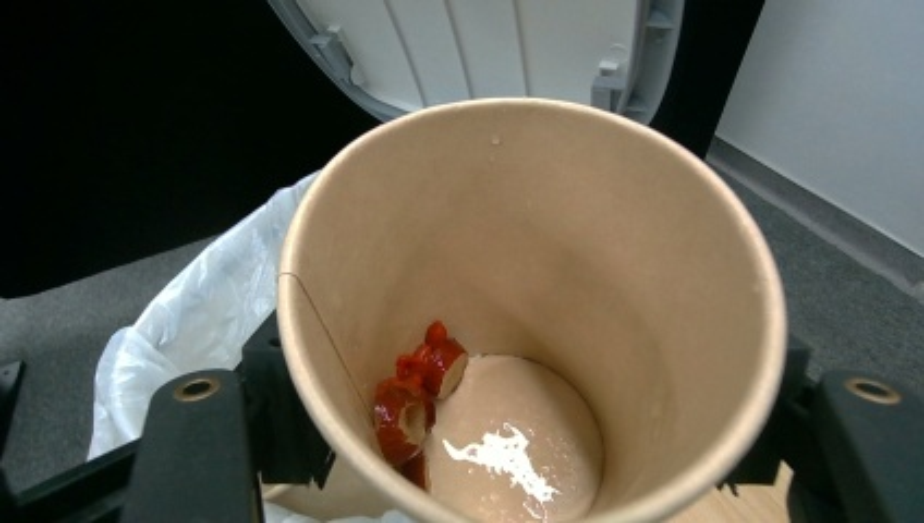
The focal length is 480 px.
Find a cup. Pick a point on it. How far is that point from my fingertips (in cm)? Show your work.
Where the fingertips would meet: pixel (498, 289), depth ≈ 11.2 cm
Cup: pixel (609, 251), depth ≈ 11.0 cm
Ahead = object depth - fingertip depth = 11.0 - 11.2 = -0.2 cm
Right of the fingertips ≈ 2.6 cm
Down from the fingertips ≈ -0.9 cm
Distance = sqrt(ahead^2 + right^2 + down^2) = sqrt((-0.2)^2 + 2.6^2 + (-0.9)^2) = 2.8 cm
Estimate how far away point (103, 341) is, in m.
1.447
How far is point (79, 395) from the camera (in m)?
1.308
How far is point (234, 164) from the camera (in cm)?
68.0
